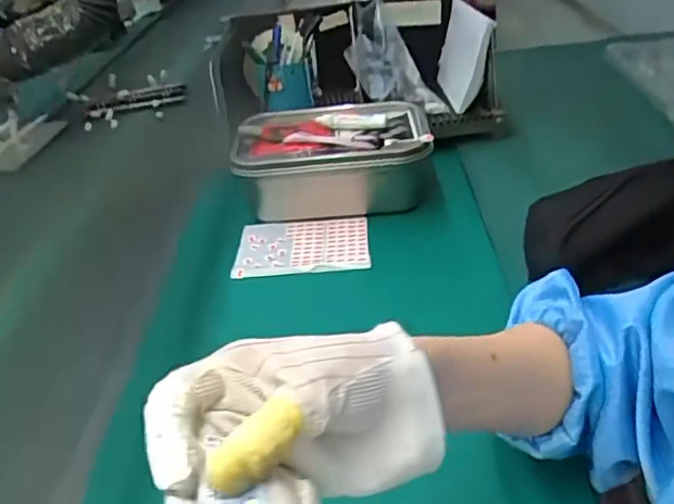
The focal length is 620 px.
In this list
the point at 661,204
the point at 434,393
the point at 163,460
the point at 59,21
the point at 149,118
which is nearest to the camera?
the point at 163,460

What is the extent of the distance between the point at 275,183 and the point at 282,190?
15 millimetres

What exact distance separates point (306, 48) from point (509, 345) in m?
0.766

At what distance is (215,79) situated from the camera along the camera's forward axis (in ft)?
3.316

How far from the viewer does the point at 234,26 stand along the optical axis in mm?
1043

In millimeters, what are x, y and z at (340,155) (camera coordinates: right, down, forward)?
(5, -115, 739)

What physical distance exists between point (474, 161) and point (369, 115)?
0.194 meters

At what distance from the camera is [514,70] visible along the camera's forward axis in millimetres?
950

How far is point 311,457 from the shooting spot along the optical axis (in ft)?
0.865

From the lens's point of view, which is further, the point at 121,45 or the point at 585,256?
the point at 121,45

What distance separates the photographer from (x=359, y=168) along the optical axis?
730 millimetres

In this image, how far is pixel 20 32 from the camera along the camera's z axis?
1.022 m

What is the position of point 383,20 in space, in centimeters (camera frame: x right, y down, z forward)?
(7.8, -39.0, 104.0)

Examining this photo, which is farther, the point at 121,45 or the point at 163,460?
the point at 121,45

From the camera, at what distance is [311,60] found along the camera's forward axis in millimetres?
1018

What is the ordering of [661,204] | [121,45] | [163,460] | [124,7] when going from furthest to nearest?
1. [124,7]
2. [121,45]
3. [661,204]
4. [163,460]

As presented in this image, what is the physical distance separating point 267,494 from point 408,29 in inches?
39.32

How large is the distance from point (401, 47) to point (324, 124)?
1.230 feet

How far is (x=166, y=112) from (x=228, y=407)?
3.258ft

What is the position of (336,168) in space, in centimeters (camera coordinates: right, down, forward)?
(-0.1, -9.9, 73.3)

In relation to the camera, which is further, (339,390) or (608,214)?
(608,214)

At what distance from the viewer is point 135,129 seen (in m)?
1.125

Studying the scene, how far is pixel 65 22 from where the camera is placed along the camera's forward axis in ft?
3.277
